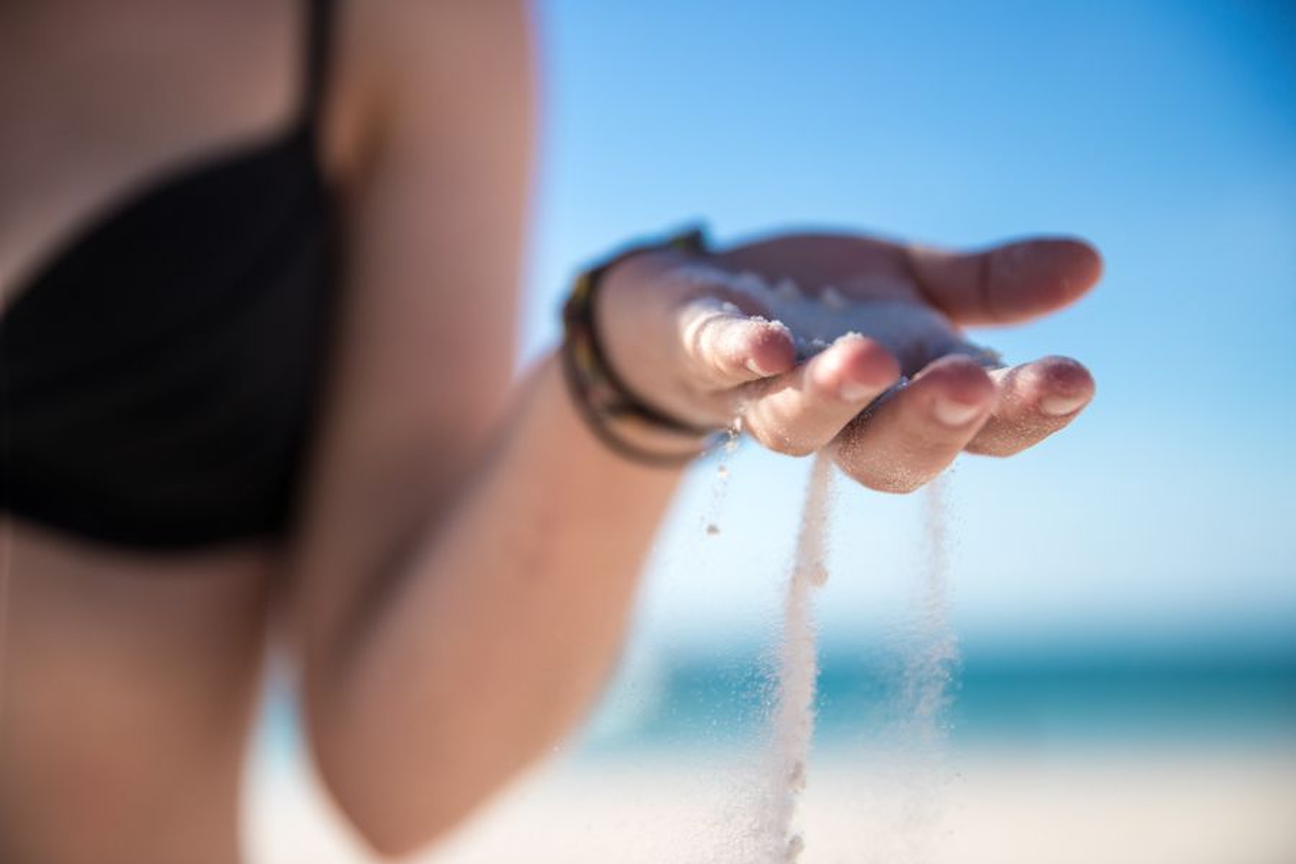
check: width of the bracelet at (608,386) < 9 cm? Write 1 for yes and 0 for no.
1
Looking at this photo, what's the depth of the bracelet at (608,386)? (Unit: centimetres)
34.7
